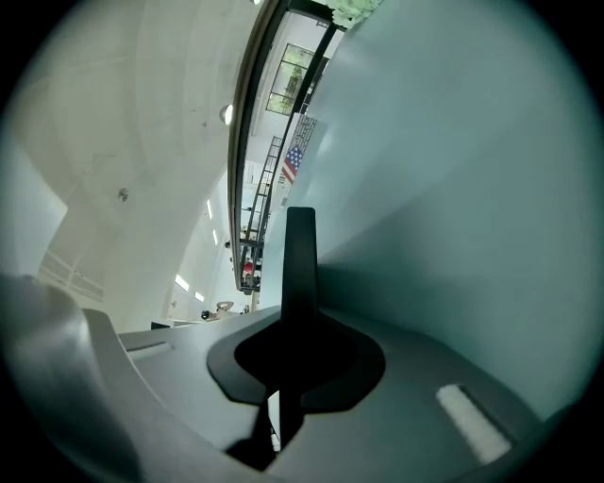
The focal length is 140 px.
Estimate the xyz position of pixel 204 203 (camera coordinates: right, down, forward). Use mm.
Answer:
(-2180, -692, 2750)

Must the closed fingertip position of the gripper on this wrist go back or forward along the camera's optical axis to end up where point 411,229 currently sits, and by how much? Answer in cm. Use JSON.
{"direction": "back", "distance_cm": 5.3}

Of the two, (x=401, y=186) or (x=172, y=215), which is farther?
(x=172, y=215)

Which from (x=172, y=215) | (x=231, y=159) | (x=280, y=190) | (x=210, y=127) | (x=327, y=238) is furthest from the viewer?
(x=210, y=127)

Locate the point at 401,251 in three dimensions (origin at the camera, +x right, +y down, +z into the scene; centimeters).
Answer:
(4.6, 0.8, 5.7)

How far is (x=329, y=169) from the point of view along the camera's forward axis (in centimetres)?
14.7

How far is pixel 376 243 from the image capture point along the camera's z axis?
7.3 cm

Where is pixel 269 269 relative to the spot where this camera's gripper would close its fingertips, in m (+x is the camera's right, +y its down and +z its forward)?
(-0.108, 0.070, 0.374)

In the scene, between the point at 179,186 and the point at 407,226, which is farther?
the point at 179,186

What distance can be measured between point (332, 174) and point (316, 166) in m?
0.062

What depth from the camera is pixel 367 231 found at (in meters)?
0.081

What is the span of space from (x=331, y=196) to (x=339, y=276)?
0.076m

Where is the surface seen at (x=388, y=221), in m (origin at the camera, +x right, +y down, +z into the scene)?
(0.045, -0.007, 0.067)

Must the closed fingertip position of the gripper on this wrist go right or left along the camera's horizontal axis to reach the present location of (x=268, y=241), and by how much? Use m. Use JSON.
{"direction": "left", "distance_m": 0.148}

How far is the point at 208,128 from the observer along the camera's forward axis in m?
3.163

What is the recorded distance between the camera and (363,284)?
77 mm

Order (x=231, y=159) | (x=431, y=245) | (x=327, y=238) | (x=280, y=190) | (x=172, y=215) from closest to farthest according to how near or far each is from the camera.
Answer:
(x=431, y=245), (x=327, y=238), (x=280, y=190), (x=231, y=159), (x=172, y=215)

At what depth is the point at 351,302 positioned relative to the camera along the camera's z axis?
0.083 m

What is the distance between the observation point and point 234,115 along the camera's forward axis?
41.4 centimetres

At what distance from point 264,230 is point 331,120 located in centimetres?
93.9

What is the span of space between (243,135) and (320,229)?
0.586 meters

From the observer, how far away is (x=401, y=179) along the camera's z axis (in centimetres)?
6.1

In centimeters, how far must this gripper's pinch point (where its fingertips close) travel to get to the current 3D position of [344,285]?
4.3

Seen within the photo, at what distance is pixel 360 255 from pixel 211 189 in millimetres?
3844

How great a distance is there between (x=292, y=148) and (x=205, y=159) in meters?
4.278

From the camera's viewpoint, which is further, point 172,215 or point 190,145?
point 190,145

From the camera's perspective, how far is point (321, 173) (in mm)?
169
